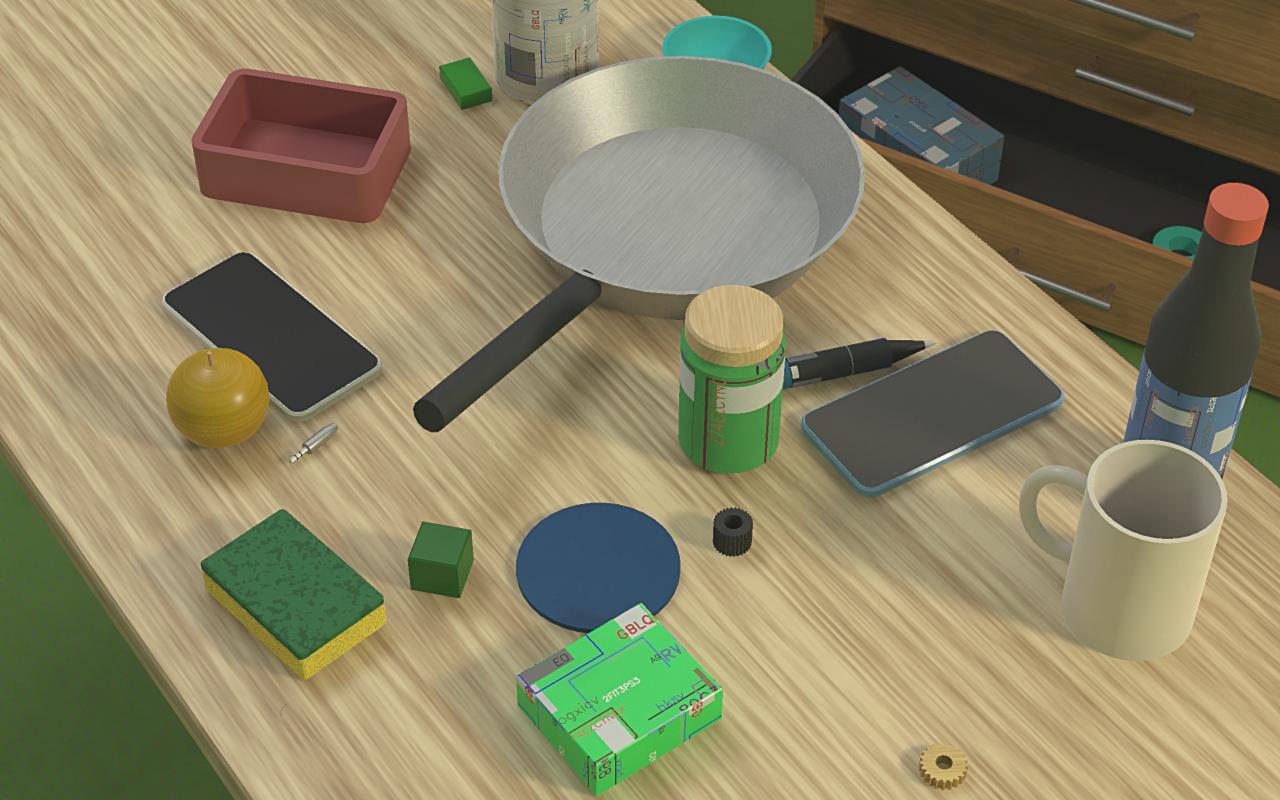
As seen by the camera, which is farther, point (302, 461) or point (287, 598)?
point (302, 461)

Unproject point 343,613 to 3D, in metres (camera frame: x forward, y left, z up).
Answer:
(1.252, 0.164, -0.118)

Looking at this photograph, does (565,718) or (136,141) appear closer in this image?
(565,718)

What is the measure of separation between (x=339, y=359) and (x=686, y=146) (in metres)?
0.306

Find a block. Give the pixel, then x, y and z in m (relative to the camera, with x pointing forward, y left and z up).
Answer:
(465, 83), at (1.598, 0.123, 0.223)

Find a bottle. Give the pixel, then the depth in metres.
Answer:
(1205,336), 1.221 metres

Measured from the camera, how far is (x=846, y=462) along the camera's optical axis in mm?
1354

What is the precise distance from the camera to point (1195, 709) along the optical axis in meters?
1.240

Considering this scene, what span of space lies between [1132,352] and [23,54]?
3.912ft

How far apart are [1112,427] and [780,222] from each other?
26.8cm

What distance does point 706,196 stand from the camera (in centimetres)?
152.8

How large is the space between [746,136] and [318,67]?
316 millimetres

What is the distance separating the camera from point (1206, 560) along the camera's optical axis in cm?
121.9

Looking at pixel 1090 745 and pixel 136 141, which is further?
pixel 136 141

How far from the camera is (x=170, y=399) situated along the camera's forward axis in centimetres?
134.4

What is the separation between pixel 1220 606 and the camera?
1.290 m

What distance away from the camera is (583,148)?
1.559 metres

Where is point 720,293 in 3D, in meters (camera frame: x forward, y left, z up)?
(1.312, -0.047, 0.062)

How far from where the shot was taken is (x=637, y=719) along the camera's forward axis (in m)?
1.198
